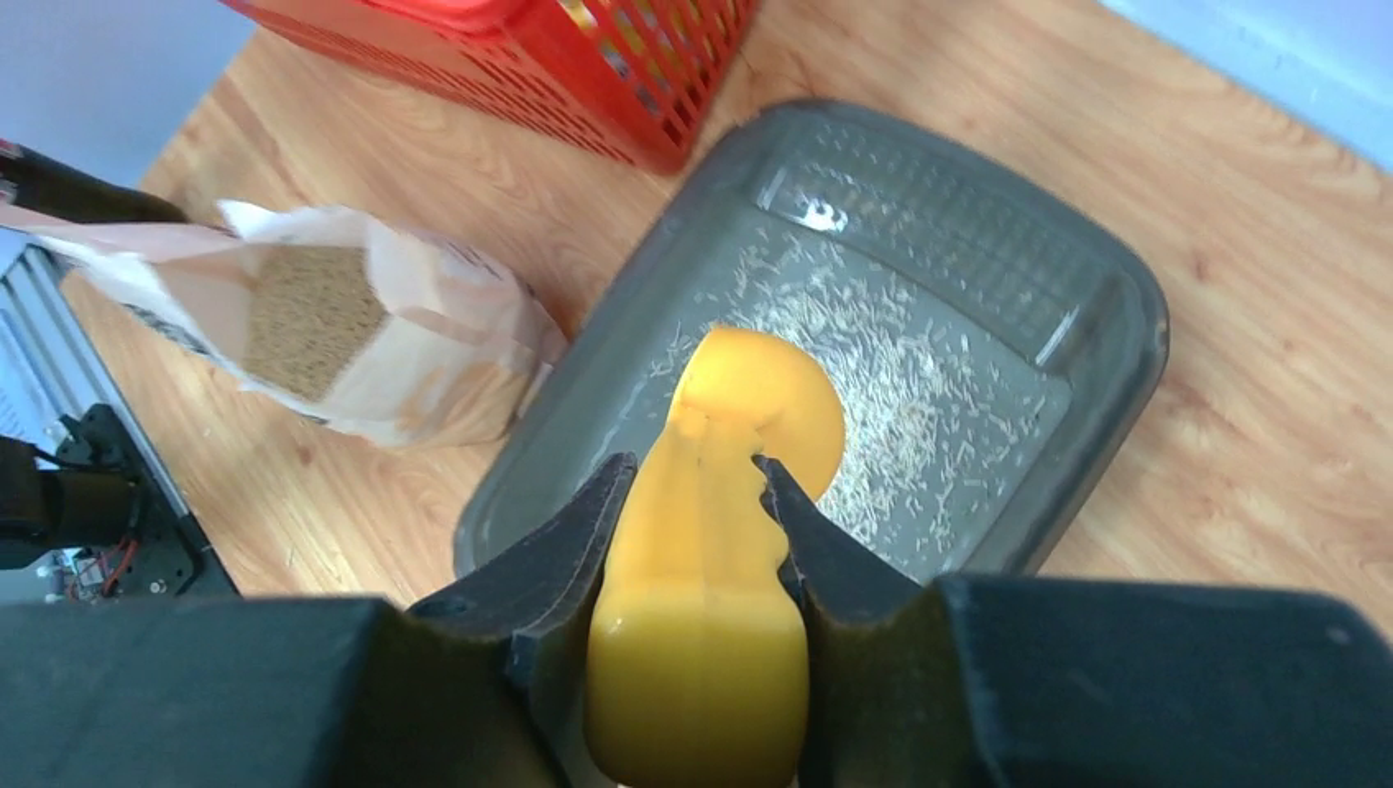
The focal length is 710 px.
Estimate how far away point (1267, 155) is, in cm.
37.3
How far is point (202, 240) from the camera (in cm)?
28.6
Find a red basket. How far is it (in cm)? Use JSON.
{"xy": [602, 69], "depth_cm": 33.7}
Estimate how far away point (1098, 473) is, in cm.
31.7
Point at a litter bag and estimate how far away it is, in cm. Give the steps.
Position in the image: (365, 320)
Edges: (246, 386), (305, 208)
Apparent size = √((305 − 246)² + (386 − 208)²) = 188 px
Actual size ≈ 8.2 cm
Distance = focal length × actual size / apparent size = 710 × 8.2 / 188 = 31.0 cm
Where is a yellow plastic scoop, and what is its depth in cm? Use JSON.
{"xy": [698, 639], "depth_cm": 7.2}
